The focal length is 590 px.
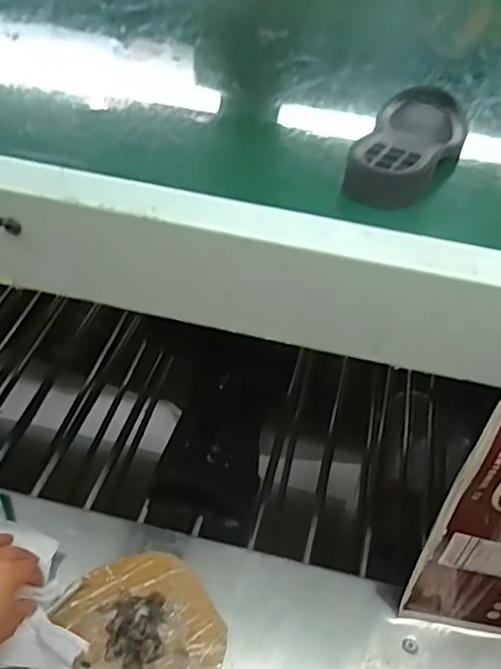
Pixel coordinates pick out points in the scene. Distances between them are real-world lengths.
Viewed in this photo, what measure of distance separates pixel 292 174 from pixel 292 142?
0.044 meters

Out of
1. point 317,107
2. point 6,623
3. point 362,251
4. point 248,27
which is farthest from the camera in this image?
point 248,27

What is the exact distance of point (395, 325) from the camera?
15.99 inches

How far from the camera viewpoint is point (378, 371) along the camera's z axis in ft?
2.143

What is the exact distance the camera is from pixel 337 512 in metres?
0.677

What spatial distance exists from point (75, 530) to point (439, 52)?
654 millimetres

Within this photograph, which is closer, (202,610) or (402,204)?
(402,204)

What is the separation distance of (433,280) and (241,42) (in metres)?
0.432

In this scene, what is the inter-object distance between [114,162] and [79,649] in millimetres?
404

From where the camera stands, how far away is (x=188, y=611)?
1.709ft

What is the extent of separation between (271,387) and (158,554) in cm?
25.7

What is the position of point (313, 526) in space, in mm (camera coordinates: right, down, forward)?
(74, 224, 657)

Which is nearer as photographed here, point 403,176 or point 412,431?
point 403,176

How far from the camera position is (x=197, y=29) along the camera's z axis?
0.711 m

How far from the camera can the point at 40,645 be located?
469mm

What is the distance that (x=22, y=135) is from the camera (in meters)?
0.496

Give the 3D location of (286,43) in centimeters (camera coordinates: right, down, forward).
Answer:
(3.8, -29.9, 69.8)

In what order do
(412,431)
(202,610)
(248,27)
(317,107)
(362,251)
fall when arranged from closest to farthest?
(362,251) < (202,610) < (317,107) < (412,431) < (248,27)

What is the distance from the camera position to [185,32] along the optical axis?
2.316 feet

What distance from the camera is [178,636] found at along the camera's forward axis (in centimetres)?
50.0

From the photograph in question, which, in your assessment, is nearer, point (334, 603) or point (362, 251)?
point (362, 251)

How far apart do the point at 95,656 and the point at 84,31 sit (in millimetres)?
623

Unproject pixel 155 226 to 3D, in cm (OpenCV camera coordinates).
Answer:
(-6.3, -6.8, 41.2)
